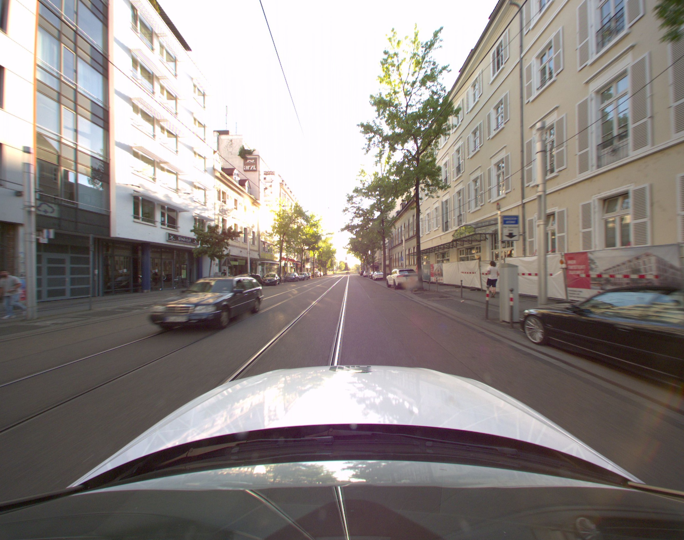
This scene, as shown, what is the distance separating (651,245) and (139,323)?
15.2 meters

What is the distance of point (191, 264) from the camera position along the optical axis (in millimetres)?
25328

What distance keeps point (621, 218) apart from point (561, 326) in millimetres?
7390

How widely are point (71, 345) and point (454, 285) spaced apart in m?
22.4

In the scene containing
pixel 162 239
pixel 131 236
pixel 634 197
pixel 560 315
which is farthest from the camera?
pixel 162 239

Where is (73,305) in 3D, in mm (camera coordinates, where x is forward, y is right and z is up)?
(12331, -13181, -1748)

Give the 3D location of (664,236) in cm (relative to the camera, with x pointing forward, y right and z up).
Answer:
(743, 923, 92)

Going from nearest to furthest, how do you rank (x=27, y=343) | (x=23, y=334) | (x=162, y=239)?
1. (x=27, y=343)
2. (x=23, y=334)
3. (x=162, y=239)

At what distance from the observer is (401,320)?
7869mm

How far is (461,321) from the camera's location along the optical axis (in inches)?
303

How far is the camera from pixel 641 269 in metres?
7.27

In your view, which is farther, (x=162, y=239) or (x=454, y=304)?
(x=162, y=239)

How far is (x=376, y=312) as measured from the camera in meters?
9.19

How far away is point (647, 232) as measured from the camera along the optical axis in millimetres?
7804

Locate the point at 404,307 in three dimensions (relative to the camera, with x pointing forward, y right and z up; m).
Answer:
(10.71, 2.43, -1.59)

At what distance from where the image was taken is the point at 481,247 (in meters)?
17.4

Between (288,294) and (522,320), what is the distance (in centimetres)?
1427

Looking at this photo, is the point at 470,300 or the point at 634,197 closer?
the point at 634,197

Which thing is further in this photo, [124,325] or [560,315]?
[124,325]

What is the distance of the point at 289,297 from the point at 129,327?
8144 mm

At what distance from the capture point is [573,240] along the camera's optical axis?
1043 cm

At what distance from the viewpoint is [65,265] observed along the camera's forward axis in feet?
51.8

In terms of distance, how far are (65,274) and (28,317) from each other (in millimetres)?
8927
